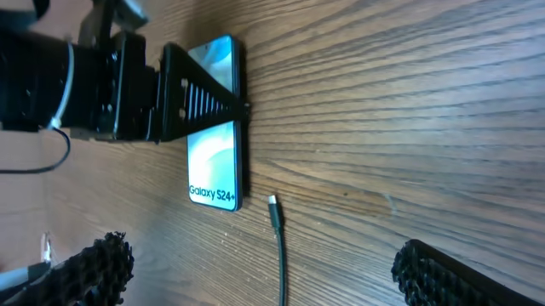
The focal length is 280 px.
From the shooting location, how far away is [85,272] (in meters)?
0.071

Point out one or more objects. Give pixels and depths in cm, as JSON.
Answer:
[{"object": "charger", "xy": [274, 212], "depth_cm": 23.3}]

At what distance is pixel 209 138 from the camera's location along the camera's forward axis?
257mm

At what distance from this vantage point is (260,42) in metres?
0.239

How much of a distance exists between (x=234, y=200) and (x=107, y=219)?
14.14 inches

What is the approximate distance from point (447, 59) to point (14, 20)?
237mm

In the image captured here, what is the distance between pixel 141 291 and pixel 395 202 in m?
0.407

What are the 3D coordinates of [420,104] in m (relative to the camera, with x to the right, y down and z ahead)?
(0.090, -0.028, 0.164)

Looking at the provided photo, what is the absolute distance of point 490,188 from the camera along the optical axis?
0.146m

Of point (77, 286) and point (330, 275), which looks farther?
point (330, 275)

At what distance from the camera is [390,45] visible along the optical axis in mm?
173

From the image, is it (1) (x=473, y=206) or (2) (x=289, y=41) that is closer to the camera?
(1) (x=473, y=206)

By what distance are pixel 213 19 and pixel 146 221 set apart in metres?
0.285

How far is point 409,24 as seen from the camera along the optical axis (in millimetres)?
165

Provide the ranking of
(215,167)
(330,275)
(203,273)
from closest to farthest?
(330,275) → (215,167) → (203,273)

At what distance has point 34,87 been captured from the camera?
146mm

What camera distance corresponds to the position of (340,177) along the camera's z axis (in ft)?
0.656

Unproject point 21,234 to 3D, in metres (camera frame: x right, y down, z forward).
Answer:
(-0.664, 0.221, 0.732)
